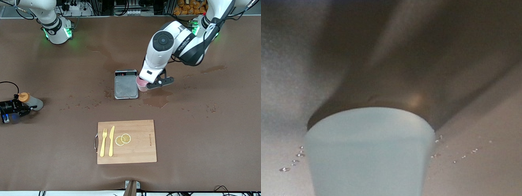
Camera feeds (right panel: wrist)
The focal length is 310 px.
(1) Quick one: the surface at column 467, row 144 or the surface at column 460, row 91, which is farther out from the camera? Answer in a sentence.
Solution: The surface at column 467, row 144 is further away.
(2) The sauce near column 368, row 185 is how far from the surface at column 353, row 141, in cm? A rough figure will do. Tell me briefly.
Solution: Estimated: 2cm.
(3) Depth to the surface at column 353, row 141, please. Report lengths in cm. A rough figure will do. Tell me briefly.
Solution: 13cm, roughly.
